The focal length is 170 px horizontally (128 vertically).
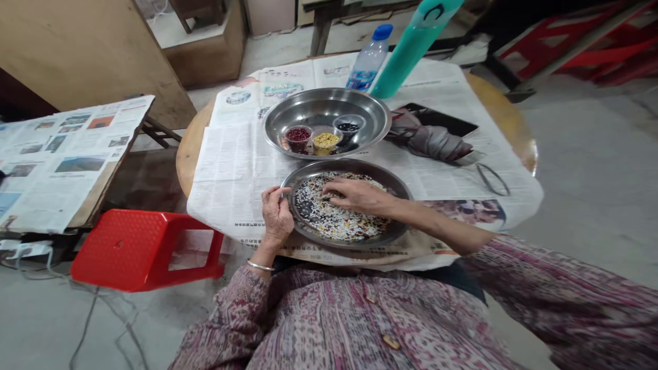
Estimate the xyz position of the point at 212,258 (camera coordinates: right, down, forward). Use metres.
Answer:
(-0.488, 0.448, 0.610)

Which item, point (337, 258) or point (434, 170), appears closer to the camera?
point (337, 258)

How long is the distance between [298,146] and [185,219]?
457mm

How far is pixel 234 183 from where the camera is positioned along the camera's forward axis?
0.390 meters

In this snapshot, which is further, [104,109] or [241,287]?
[104,109]

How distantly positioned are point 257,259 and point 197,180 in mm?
321

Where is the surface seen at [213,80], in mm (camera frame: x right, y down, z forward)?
(-1140, -1499, 1487)

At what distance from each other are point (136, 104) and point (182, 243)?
40.04 inches

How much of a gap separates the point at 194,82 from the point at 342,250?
2.567 m

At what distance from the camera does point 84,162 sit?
1.161 ft

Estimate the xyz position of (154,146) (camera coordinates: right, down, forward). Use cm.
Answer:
(-137.9, -45.6, 96.2)

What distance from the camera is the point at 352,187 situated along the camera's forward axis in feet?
1.146

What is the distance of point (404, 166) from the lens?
0.492m

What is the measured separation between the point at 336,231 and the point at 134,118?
104.9 centimetres

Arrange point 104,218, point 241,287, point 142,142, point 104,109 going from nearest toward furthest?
point 241,287
point 104,218
point 104,109
point 142,142

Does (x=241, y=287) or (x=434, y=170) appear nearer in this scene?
(x=241, y=287)

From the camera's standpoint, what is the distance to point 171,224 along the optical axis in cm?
37.5

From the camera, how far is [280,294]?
32.3cm

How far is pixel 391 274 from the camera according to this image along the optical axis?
0.435m

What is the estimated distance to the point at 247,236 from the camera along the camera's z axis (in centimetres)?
33.8

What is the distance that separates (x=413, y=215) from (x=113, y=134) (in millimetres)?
1107

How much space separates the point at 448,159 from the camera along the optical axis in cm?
49.8

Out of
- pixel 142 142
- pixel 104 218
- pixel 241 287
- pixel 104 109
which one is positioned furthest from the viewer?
pixel 142 142
